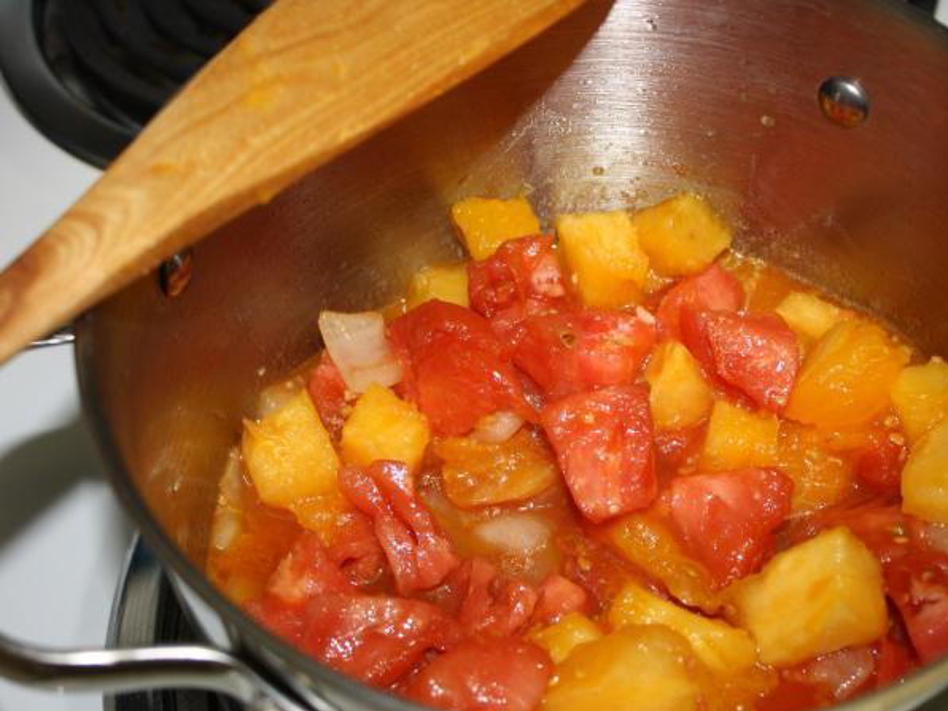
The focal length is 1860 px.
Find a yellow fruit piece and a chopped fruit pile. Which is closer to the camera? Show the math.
Yellow fruit piece: pixel (625, 684), depth ≈ 41.6 cm
Chopped fruit pile: pixel (616, 487), depth ≈ 47.7 cm
Depths: 41.6 < 47.7
Closer to the camera: yellow fruit piece
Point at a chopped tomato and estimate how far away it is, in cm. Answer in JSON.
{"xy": [374, 635], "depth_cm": 44.8}
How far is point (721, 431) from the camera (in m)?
0.50
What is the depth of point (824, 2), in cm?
49.7
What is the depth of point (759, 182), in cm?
55.5
